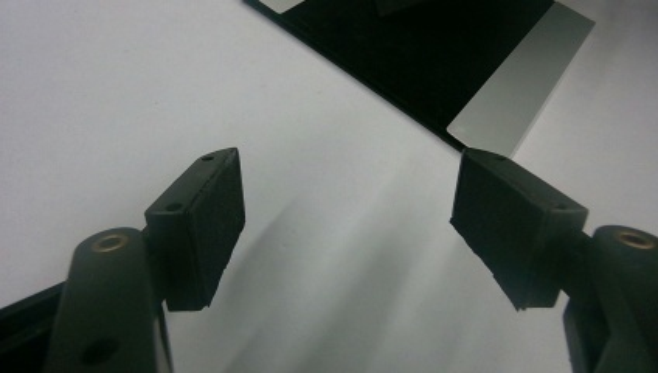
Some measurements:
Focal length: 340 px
<question>What is the distance between the spot at pixel [610, 47] and the spot at pixel [430, 353], measured point to point? Measure in cm. No need to be exact. Digits only.</question>
<answer>24</answer>
<question>How far is it from the spot at pixel [610, 216] over to the spot at pixel [539, 355]? Measure in cm. No need to be exact. Digits only.</question>
<answer>8</answer>
<question>How far off is the spot at pixel [610, 47] from whoever took this picture? Measure in cm. No need to be exact. Digits only.</question>
<answer>22</answer>
<question>Distance from camera: which is greater, the spot at pixel [610, 216] or the spot at pixel [489, 27]?</question>
<answer>spot at pixel [489, 27]</answer>
